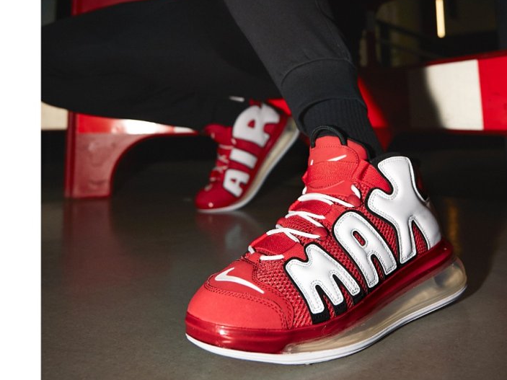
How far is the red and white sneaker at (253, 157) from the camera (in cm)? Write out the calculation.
Edge pixels: (273, 105), (196, 209)
Actual span parallel to the image plane ≈ 33.8 cm
Span in the image = sqrt((273 - 196)^2 + (209 - 105)^2) = 129 px
Focal length ≈ 570 px
Depth = focal length * actual span / span in the image = 570 * 33.8 / 129 = 149.3 cm
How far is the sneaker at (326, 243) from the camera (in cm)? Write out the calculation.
Edge pixels: (409, 158), (255, 361)
Actual span parallel to the image plane ≈ 26.9 cm
Span in the image = sqrt((409 - 255)^2 + (361 - 158)^2) = 255 px
Depth = focal length * actual span / span in the image = 570 * 26.9 / 255 = 60.1 cm
